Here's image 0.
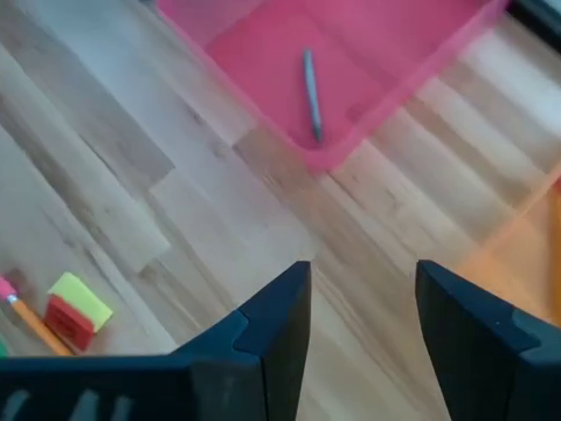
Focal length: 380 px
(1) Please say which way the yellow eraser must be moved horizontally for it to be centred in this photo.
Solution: right
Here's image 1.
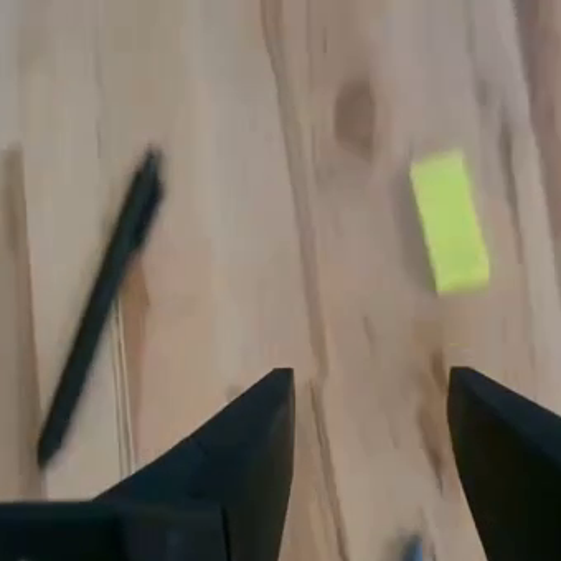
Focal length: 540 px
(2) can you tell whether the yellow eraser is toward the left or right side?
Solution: right
